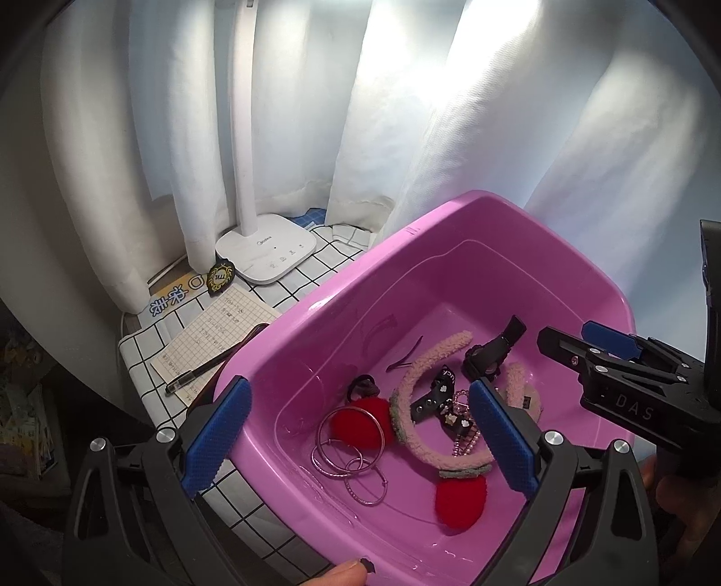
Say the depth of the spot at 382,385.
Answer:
Maybe 31.5 centimeters.
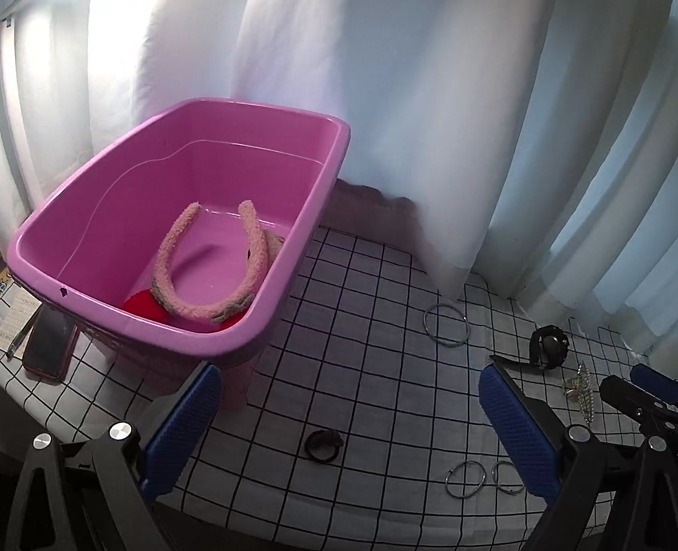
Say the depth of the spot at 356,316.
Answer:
Maybe 41.8 centimeters.
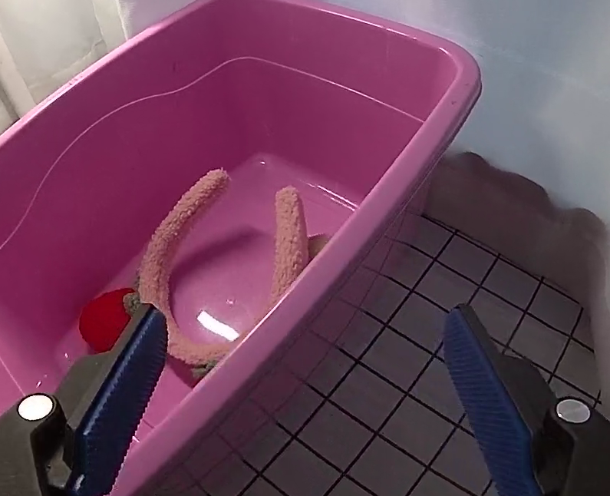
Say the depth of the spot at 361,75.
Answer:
Maybe 34.7 centimeters.
